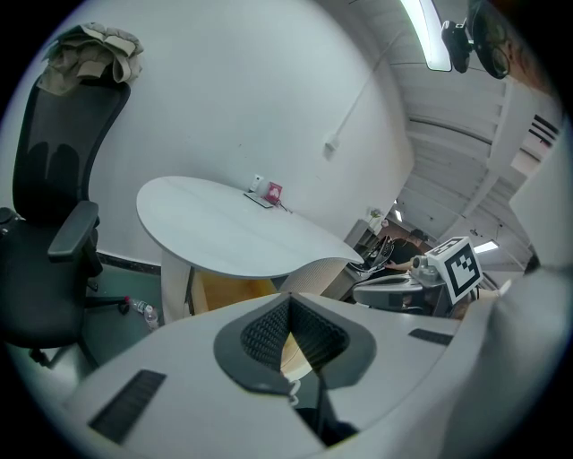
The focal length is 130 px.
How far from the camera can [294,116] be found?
0.644 meters

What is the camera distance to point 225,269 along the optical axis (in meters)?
0.196

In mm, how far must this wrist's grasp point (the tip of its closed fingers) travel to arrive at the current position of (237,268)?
136

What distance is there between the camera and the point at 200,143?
20.32 inches

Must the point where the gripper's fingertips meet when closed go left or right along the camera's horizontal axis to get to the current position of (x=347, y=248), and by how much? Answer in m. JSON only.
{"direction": "right", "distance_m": 0.435}

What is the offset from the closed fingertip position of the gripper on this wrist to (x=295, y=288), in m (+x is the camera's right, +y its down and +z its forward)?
(0.058, 0.387, 0.813)

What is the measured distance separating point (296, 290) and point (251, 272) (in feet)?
2.624

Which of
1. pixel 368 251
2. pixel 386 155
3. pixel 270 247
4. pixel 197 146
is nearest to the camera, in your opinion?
pixel 270 247

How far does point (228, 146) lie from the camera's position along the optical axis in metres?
0.587

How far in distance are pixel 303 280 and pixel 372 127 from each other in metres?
1.419

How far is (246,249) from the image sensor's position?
0.273 meters

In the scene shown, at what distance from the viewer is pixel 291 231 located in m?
0.542

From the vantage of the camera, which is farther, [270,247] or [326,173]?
[326,173]

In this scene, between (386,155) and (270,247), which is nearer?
(270,247)

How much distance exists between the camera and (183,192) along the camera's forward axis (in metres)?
0.332

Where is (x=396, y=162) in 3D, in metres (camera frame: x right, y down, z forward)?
(1.421, -0.832, 1.359)

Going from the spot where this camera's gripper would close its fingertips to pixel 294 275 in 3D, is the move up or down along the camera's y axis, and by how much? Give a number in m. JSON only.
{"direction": "down", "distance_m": 0.302}

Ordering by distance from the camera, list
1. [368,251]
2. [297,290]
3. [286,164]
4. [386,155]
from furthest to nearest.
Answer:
[368,251] > [386,155] > [297,290] > [286,164]

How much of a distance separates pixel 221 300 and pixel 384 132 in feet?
5.904

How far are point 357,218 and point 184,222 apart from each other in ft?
5.362

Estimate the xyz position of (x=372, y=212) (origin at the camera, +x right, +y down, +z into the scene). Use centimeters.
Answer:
(111.3, -19.4, 155.0)

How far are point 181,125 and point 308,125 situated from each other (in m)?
0.688

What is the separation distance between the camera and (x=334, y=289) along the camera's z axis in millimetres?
1646

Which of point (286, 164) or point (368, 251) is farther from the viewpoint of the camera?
point (368, 251)

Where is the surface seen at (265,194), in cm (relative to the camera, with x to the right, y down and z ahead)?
(-12.5, -19.8, 81.1)

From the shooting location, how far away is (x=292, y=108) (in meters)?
0.614

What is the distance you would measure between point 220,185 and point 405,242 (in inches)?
75.60
